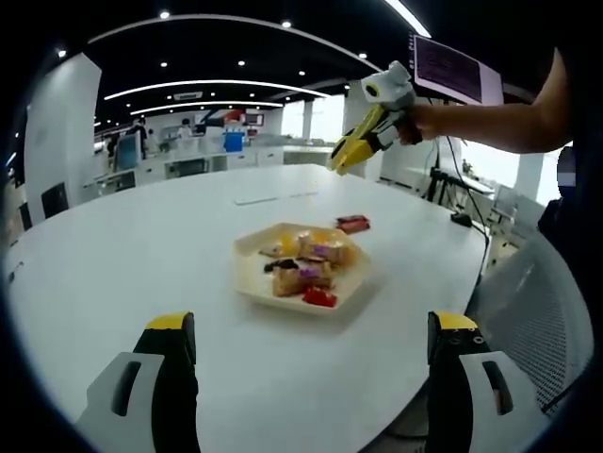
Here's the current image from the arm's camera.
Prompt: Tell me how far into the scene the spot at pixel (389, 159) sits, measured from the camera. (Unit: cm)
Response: 466.2 centimeters

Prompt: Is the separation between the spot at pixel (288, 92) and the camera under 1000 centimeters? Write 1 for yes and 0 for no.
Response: 1

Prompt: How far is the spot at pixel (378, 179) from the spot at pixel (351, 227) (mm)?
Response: 4516 millimeters

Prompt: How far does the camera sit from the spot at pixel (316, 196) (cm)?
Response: 67.5 centimeters

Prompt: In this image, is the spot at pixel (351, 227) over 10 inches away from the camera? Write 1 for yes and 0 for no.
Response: 1

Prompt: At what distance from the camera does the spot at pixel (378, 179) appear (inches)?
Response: 177.6 inches

